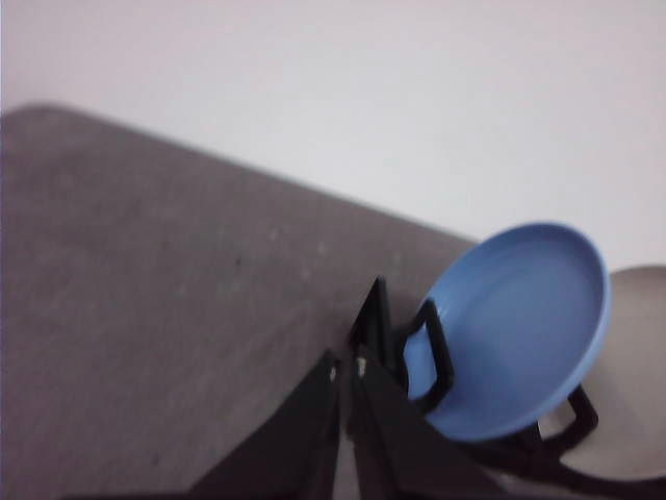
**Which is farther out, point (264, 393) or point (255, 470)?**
Point (264, 393) is deeper.

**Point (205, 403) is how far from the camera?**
The camera is 36 cm from point (205, 403).

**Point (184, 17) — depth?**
Roughly 67 cm.

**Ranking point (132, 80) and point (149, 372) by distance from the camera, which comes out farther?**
That's point (132, 80).

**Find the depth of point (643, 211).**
About 76 cm.

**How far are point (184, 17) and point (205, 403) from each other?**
Estimated: 55 cm.

